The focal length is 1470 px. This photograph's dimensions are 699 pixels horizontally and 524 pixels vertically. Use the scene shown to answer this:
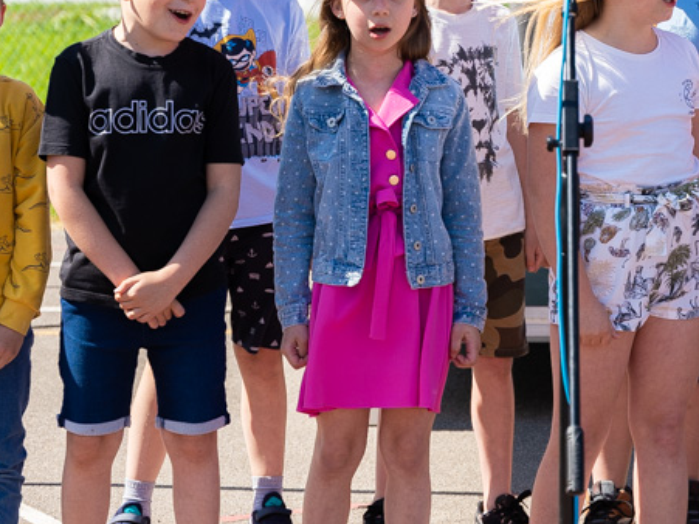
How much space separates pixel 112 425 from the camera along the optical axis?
3.82 m

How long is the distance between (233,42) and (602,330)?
147 cm

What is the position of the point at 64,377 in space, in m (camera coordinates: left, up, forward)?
(0.73, -0.30, 3.83)

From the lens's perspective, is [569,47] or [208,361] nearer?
[569,47]

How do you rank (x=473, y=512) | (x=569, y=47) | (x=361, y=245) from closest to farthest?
(x=569, y=47)
(x=361, y=245)
(x=473, y=512)

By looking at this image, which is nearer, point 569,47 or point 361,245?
point 569,47

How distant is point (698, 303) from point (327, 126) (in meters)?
1.07

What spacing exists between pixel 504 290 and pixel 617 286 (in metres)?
0.74

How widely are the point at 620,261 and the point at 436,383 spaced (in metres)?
0.57

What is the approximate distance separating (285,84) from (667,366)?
4.27ft

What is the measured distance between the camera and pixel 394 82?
3.78 metres

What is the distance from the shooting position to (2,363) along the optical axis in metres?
3.81

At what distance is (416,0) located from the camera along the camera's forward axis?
3.81m

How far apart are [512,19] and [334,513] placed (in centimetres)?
157

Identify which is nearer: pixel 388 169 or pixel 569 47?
pixel 569 47

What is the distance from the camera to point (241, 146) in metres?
4.11

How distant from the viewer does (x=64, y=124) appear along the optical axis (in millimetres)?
3691

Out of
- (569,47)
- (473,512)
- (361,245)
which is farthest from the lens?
(473,512)

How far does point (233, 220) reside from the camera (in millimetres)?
4112

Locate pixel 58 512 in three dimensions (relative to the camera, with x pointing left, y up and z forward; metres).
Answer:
(0.96, -0.83, 4.92)

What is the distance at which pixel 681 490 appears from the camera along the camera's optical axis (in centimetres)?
387

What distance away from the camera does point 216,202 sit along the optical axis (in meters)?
3.79

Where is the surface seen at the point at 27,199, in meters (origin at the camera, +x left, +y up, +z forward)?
(0.83, 0.16, 3.84)
